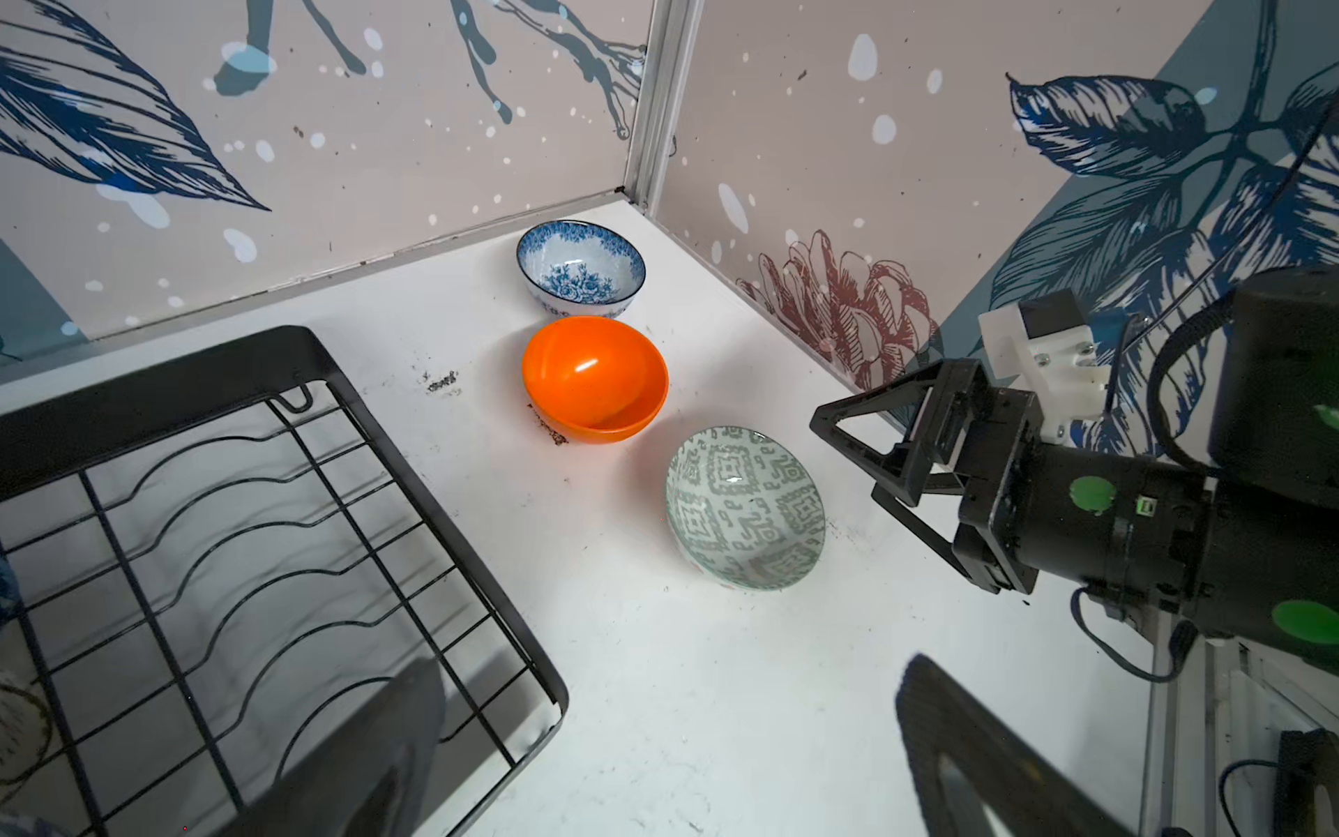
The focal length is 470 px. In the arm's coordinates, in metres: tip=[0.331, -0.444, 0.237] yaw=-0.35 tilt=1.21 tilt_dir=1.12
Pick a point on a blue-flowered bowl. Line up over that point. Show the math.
Blue-flowered bowl: at (583, 268)
Going straight down, the gripper lands at: (562, 787)
Gap right in the image ≈ -0.040 m, ignoring height (the point only appears right of the landing spot because of the viewpoint)
Gap up in the image ≈ 0.403 m
Image right, in the arm's axes = (cos(yaw), sin(yaw)) = (cos(-0.35), sin(-0.35)) = (0.939, -0.343)
Image up, in the arm's axes = (-sin(yaw), cos(yaw)) = (0.343, 0.939)
Move = gap right × image right + gap up × image up = -0.040 × (0.939, -0.343) + 0.403 × (0.343, 0.939) = (0.101, 0.392) m
Target = tip + move = (0.331, -0.444) + (0.101, 0.392) = (0.432, -0.052) m
Length of the move = √(0.101² + 0.392²) = 0.405 m
Lined up already (within 0.02 m)? 0.405 ≥ 0.02, so no
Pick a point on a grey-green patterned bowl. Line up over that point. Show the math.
Grey-green patterned bowl: at (741, 495)
Going straight down, the gripper lands at: (562, 787)
Gap right in the image ≈ 0.117 m
Gap up in the image ≈ 0.179 m
Image right, in the arm's axes = (cos(yaw), sin(yaw)) = (cos(-0.35), sin(-0.35)) = (0.939, -0.343)
Image up, in the arm's axes = (-sin(yaw), cos(yaw)) = (0.343, 0.939)
Move = gap right × image right + gap up × image up = 0.117 × (0.939, -0.343) + 0.179 × (0.343, 0.939) = (0.171, 0.128) m
Target = tip + move = (0.331, -0.444) + (0.171, 0.128) = (0.502, -0.316) m
Length of the move = √(0.171² + 0.128²) = 0.214 m
Lined up already (within 0.02 m)? 0.214 ≥ 0.02, so no
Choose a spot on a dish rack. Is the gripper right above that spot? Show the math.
Dish rack: at (239, 559)
Going straight down, the gripper lands at: (562, 787)
Gap right in the image ≈ -0.205 m
Gap up in the image ≈ 0.098 m
Image right, in the arm's axes = (cos(yaw), sin(yaw)) = (cos(-0.35), sin(-0.35)) = (0.939, -0.343)
Image up, in the arm's axes = (-sin(yaw), cos(yaw)) = (0.343, 0.939)
Move = gap right × image right + gap up × image up = -0.205 × (0.939, -0.343) + 0.098 × (0.343, 0.939) = (-0.159, 0.162) m
Target = tip + move = (0.331, -0.444) + (-0.159, 0.162) = (0.172, -0.282) m
Length of the move = √((-0.159)² + 0.162²) = 0.227 m
Lined up (within 0.02 m)? 0.227 ≥ 0.02, so no
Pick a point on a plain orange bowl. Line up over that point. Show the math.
Plain orange bowl: at (597, 376)
Going straight down, the gripper lands at: (562, 787)
Gap right in the image ≈ -0.011 m, ignoring height (the point only appears right of the landing spot because of the viewpoint)
Gap up in the image ≈ 0.262 m
Image right, in the arm's axes = (cos(yaw), sin(yaw)) = (cos(-0.35), sin(-0.35)) = (0.939, -0.343)
Image up, in the arm's axes = (-sin(yaw), cos(yaw)) = (0.343, 0.939)
Move = gap right × image right + gap up × image up = -0.011 × (0.939, -0.343) + 0.262 × (0.343, 0.939) = (0.080, 0.250) m
Target = tip + move = (0.331, -0.444) + (0.080, 0.250) = (0.411, -0.194) m
Length of the move = √(0.080² + 0.250²) = 0.262 m
Lined up already (within 0.02 m)? 0.262 ≥ 0.02, so no
